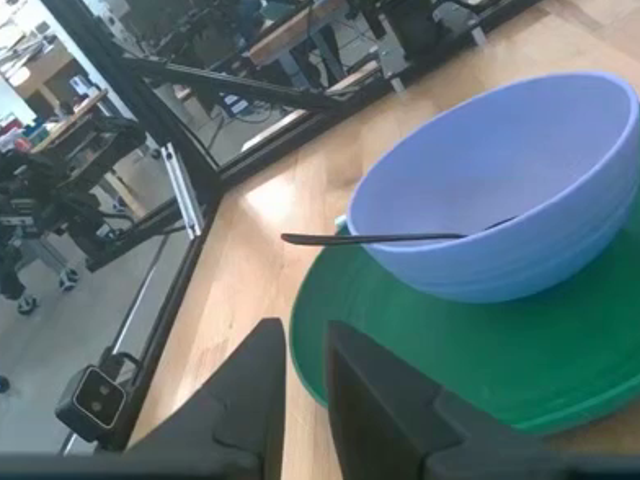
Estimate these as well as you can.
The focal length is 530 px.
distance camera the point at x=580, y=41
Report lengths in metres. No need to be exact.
Close to 0.52 m.
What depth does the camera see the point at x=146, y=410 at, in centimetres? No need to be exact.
Around 45 cm.
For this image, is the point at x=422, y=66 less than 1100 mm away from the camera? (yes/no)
yes
